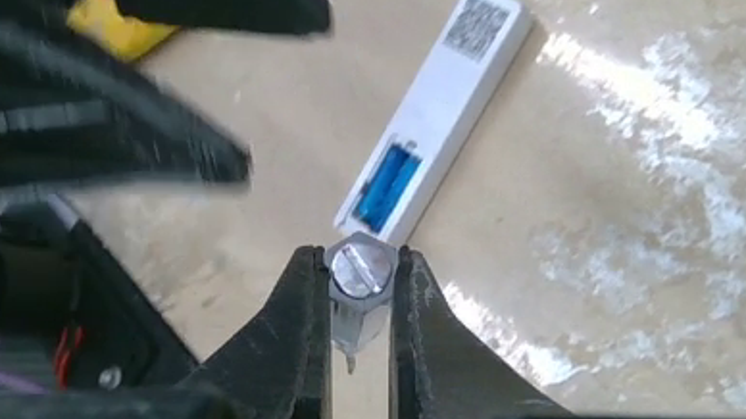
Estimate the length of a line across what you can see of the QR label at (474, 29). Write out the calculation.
Real span ≈ 2.9 cm
Edge pixels: (461, 51), (491, 2)
Span in the image = sqrt((491 - 461)^2 + (51 - 2)^2) = 57 px
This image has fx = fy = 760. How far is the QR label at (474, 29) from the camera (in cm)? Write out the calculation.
Distance from the camera = focal length * real span / span in the image = 760 * 2.9 / 57 = 38.7 cm
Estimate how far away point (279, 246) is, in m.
0.447
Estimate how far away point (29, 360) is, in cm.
51.9
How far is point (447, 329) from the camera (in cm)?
10.5
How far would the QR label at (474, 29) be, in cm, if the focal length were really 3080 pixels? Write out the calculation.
Distance from the camera = focal length * real span / span in the image = 3080 * 2.9 / 57 = 156.7 cm
